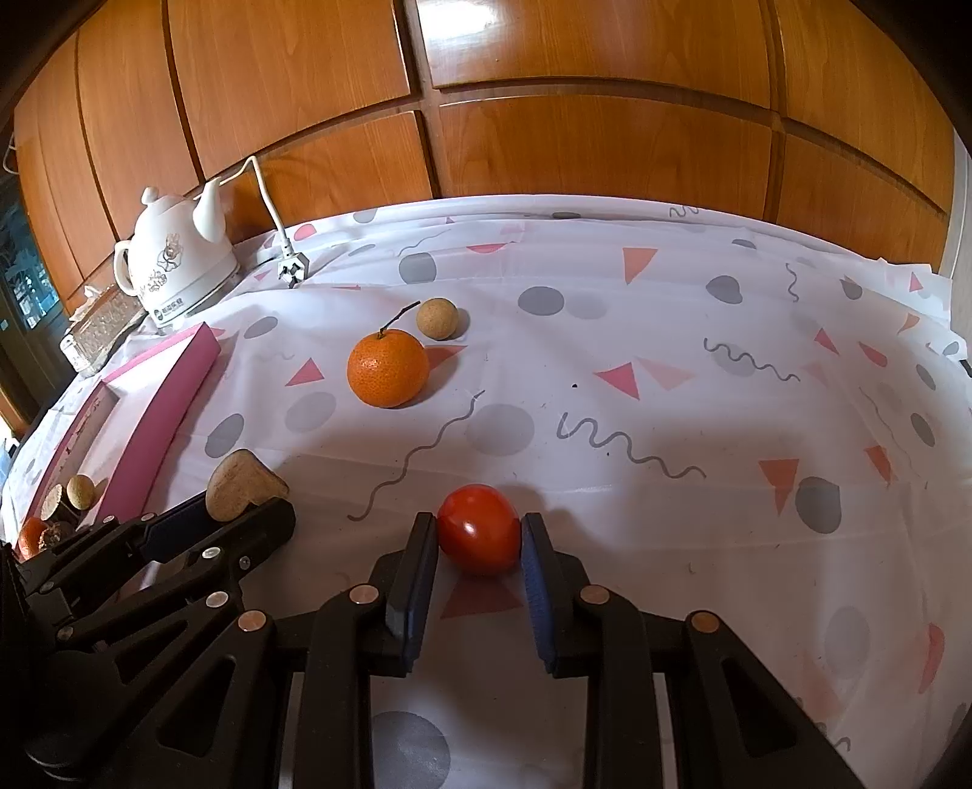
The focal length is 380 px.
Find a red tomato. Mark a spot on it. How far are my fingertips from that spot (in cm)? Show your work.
Where the fingertips would meet: at (479, 526), depth ≈ 12.9 cm
Red tomato: at (480, 538), depth ≈ 11.0 cm
Forward = object depth − fingertip depth = 11.0 − 12.9 = -1.9 cm
Right of the fingertips ≈ 0.0 cm
Down from the fingertips ≈ -0.2 cm
Straight-line distance = √(forward² + right² + down²) = √((-1.9)² + 0.0² + (-0.2)²) = 1.9 cm
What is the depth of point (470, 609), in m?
0.111
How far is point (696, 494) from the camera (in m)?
0.127
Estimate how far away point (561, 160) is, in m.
0.310
